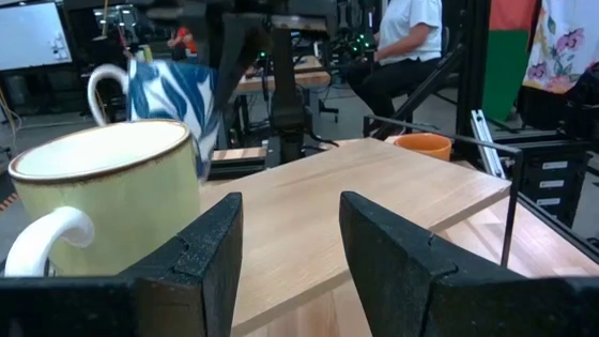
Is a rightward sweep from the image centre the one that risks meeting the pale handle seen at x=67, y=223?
no
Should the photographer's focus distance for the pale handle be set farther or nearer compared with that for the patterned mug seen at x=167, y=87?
nearer
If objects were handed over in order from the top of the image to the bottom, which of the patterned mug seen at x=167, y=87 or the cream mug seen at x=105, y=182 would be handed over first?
the patterned mug
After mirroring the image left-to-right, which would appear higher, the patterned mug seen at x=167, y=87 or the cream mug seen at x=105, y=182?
the patterned mug
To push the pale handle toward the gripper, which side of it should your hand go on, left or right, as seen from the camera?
left
